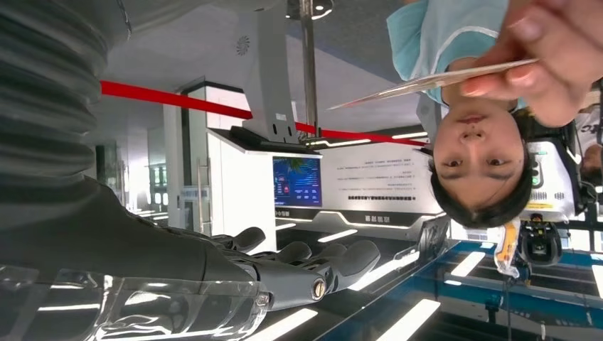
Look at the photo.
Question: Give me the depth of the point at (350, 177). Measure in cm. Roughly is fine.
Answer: 661 centimetres

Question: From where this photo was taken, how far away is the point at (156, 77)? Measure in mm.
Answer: 3012 millimetres

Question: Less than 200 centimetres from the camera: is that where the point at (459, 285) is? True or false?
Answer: false

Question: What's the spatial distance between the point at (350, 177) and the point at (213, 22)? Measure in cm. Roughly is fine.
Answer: 492 centimetres

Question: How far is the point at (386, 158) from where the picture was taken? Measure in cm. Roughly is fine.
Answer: 618 centimetres

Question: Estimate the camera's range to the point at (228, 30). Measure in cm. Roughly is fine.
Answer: 223 centimetres

